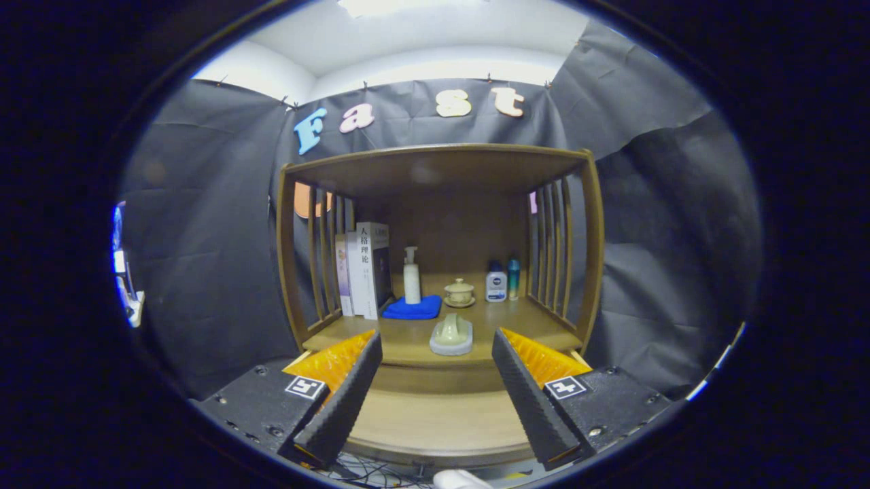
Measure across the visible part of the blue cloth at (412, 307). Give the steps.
Physical size: about 14.2 cm
Opposite edges: (384, 310), (440, 306)
Size in the image = sqrt((440 - 384)^2 + (310 - 306)^2) = 56 px
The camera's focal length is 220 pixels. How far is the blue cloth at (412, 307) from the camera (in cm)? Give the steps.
Distance = focal length * physical size / size in the image = 220 * 14.2 / 56 = 55.8 cm
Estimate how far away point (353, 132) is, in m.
1.021
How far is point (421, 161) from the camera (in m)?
0.356
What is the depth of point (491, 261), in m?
0.643
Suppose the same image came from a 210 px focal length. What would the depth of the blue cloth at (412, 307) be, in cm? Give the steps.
Distance = focal length * physical size / size in the image = 210 * 14.2 / 56 = 53.2 cm
